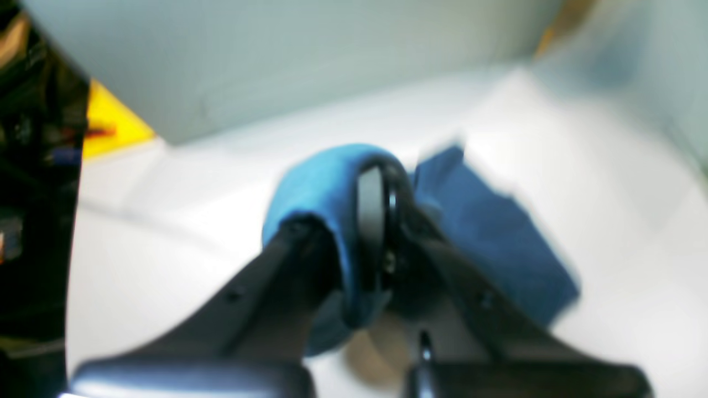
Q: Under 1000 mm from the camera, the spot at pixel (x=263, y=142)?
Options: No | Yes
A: Yes
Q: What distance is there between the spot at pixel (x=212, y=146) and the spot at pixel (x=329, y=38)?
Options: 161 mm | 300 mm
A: 300 mm
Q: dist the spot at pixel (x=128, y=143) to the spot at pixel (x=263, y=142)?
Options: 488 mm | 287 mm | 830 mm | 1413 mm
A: 287 mm
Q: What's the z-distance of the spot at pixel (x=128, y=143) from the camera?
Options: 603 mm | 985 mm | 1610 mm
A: 603 mm
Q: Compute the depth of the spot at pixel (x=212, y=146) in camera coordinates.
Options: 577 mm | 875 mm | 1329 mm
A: 577 mm
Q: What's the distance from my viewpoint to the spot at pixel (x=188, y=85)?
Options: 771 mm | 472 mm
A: 472 mm
